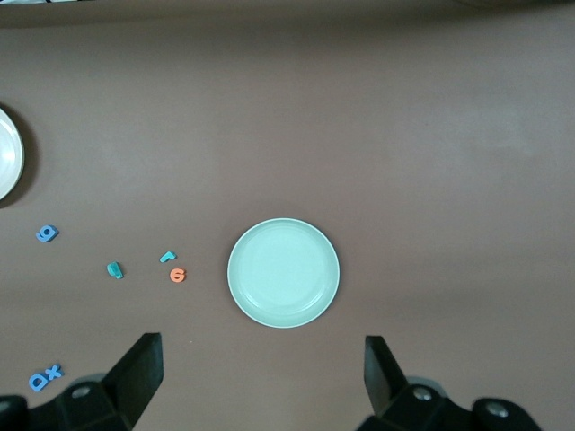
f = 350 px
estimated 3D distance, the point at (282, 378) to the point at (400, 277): 29.2 centimetres
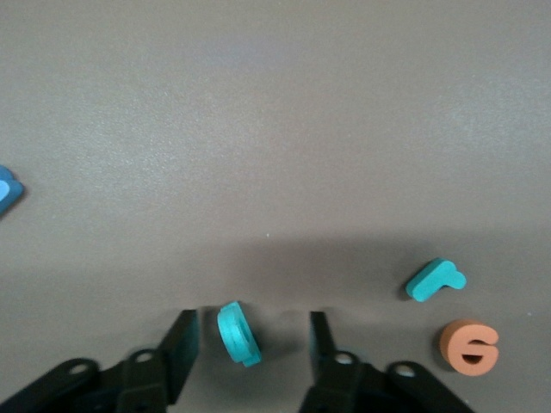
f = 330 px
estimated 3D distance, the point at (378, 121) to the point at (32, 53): 17.6 centimetres
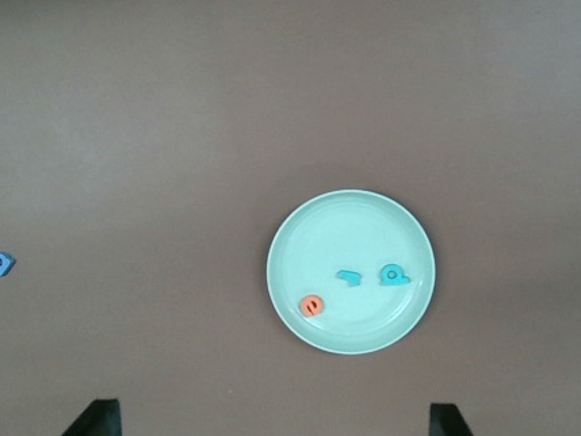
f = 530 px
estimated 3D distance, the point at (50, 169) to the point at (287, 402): 41.4 centimetres
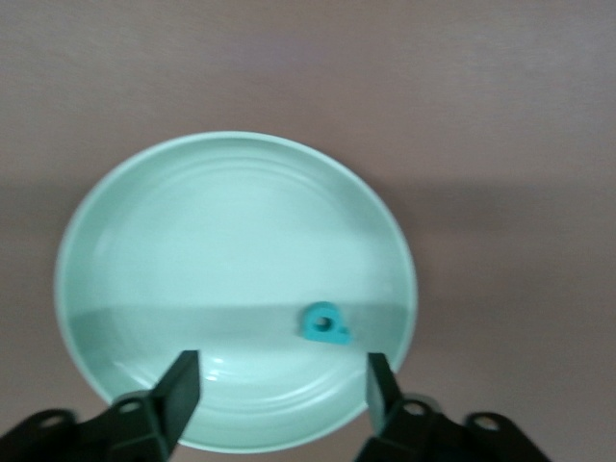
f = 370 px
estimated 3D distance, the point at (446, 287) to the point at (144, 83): 21.4 centimetres
